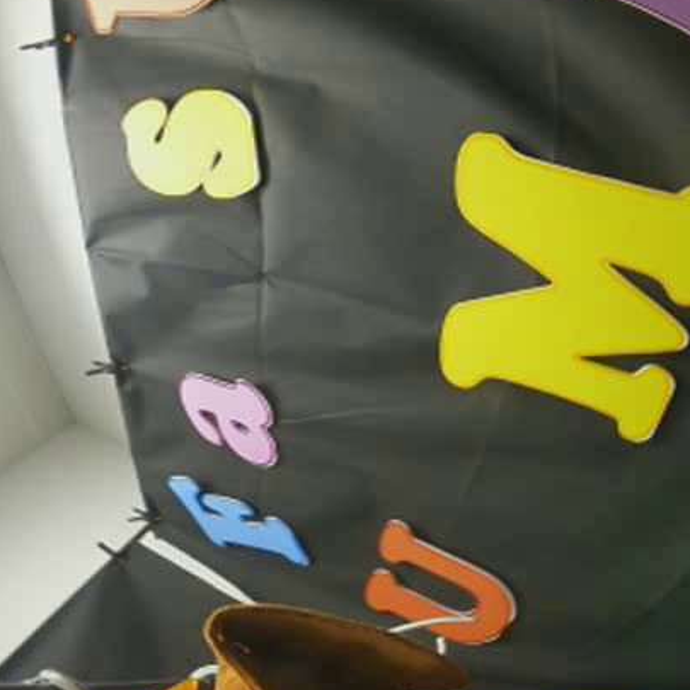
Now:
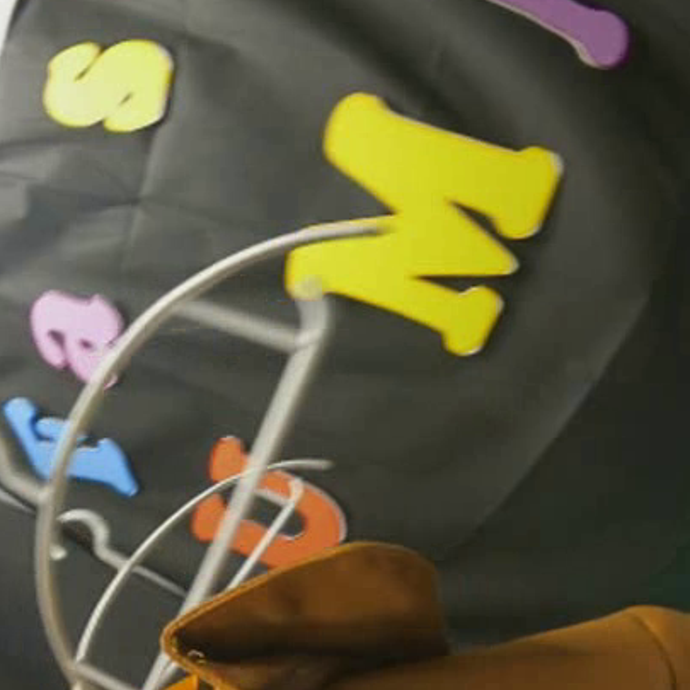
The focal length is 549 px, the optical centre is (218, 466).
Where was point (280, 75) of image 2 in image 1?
[381, 115]
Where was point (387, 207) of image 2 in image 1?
[541, 275]
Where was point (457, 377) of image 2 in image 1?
[630, 464]
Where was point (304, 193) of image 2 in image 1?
[444, 262]
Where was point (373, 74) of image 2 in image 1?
[487, 102]
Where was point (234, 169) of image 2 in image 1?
[360, 235]
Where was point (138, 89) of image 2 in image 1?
[226, 147]
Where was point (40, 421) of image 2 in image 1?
[204, 496]
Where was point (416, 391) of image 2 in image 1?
[588, 478]
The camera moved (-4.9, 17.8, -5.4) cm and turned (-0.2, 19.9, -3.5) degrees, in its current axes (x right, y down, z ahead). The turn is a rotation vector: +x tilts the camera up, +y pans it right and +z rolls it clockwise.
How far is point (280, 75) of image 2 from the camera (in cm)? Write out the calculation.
Same point in image 1: (381, 115)
Lens distortion: too large to triangulate
Depth ≈ 57.7 cm
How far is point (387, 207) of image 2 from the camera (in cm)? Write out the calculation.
Same point in image 1: (541, 275)
Lens distortion: too large to triangulate
Depth ≈ 66.1 cm
